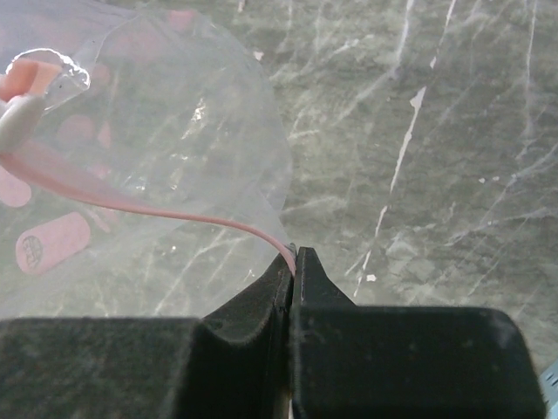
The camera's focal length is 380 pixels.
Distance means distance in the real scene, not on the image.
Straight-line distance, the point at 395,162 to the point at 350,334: 12.4 inches.
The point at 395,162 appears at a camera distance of 12.9 inches.
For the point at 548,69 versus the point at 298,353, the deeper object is the point at 548,69.
